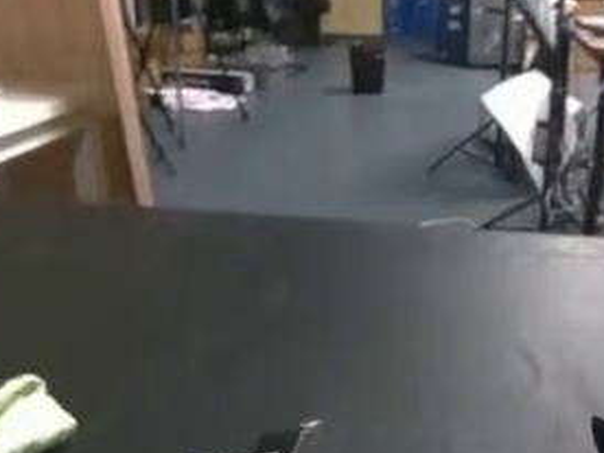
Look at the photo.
At what distance from the camera does the spot at pixel x=565, y=386 appear? (in millimeters)
Roughly 404 mm.
Need depth of the spot at pixel x=79, y=55 from the camera. (in millimeters)
Roughly 1620 mm.
What's the z-distance of the spot at pixel x=226, y=257 from the camera? (in millimeters)
Roughly 608 mm.
